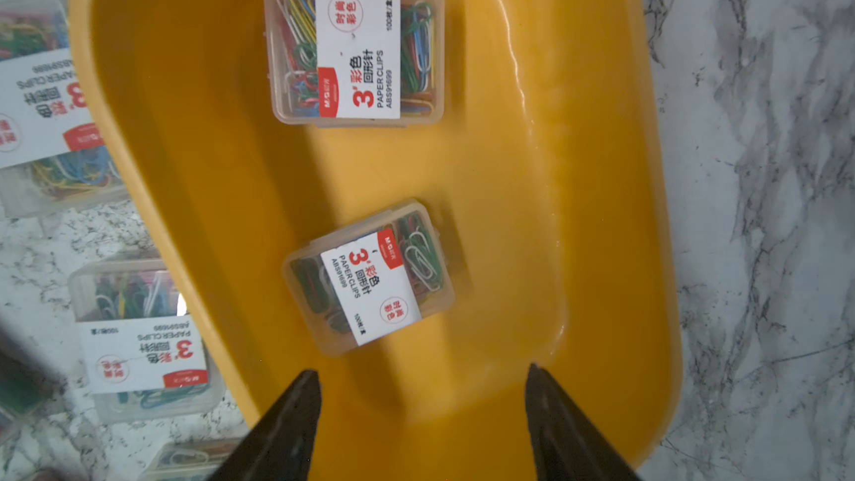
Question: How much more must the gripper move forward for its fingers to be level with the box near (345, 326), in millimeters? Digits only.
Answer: 53

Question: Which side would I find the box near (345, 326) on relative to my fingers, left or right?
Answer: left

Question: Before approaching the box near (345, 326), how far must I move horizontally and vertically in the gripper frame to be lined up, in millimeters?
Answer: left by 38 / down by 30

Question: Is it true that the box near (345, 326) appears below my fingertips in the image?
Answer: no

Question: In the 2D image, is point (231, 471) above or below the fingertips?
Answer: below

